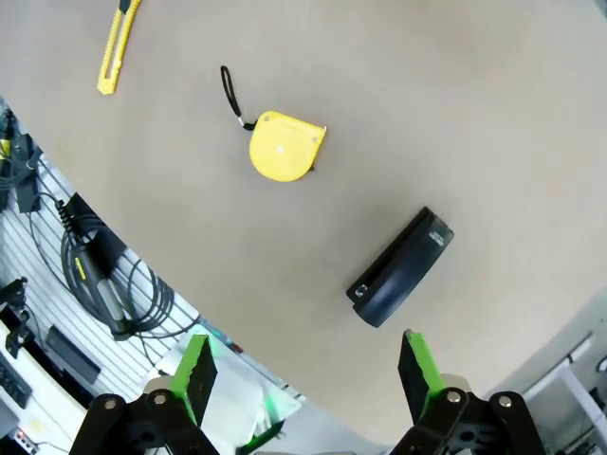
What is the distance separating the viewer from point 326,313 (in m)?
0.358

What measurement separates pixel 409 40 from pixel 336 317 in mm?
287

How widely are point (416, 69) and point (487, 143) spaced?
0.098 metres

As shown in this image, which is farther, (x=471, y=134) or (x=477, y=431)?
(x=471, y=134)

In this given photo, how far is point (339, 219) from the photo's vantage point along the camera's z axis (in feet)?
1.072

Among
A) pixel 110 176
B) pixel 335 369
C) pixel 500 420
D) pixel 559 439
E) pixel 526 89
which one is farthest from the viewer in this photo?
pixel 559 439

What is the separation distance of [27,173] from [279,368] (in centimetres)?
56.0

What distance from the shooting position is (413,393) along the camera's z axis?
10.9cm

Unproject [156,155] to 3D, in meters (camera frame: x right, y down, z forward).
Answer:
(-0.150, -0.081, 0.324)

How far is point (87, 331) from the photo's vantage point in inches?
23.12

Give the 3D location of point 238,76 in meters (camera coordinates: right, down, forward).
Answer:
(-0.061, -0.148, 0.295)

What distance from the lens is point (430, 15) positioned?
26.0 cm

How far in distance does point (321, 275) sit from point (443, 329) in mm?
153

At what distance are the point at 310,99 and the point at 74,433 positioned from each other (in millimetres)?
909

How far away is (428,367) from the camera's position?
106 millimetres

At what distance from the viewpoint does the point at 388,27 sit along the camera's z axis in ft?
0.881

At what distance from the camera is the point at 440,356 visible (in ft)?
1.192

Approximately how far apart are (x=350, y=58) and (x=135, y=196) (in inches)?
10.26

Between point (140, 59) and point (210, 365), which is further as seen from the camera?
point (140, 59)

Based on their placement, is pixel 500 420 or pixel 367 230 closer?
pixel 500 420

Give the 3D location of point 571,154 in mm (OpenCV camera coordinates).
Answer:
(287, -86, 281)

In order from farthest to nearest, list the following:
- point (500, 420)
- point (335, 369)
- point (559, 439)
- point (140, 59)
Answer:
point (559, 439) → point (335, 369) → point (140, 59) → point (500, 420)

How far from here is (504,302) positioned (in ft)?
1.105
